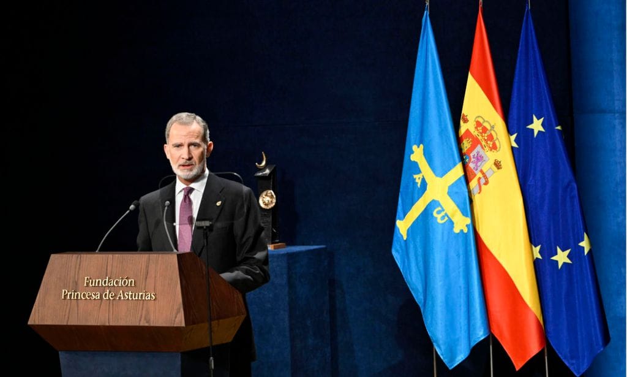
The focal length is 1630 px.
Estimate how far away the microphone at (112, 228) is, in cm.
504.3
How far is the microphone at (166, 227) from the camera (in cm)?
566.4
